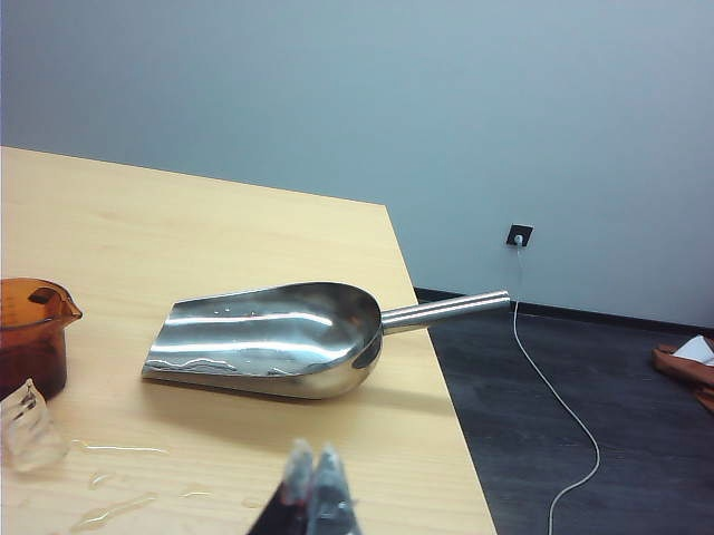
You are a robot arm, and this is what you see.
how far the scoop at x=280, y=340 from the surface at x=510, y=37 1.62 m.
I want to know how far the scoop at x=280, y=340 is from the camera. 0.39 m.
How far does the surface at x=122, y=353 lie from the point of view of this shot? 0.37 m.
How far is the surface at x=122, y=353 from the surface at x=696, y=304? 2.55 m.
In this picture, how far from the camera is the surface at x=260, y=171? 1.78 m.
